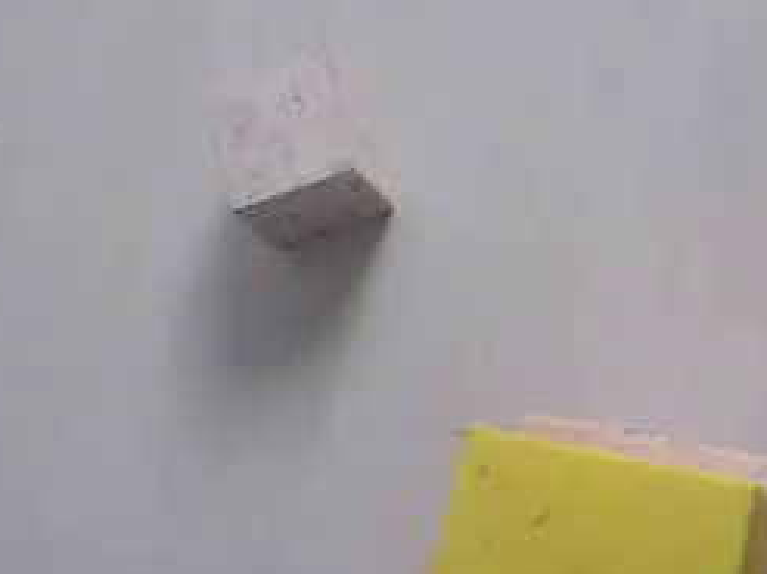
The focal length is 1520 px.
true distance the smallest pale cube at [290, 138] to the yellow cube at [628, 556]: 19.9 cm
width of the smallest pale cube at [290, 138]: 4.0 cm
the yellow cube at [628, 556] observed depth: 28.9 cm
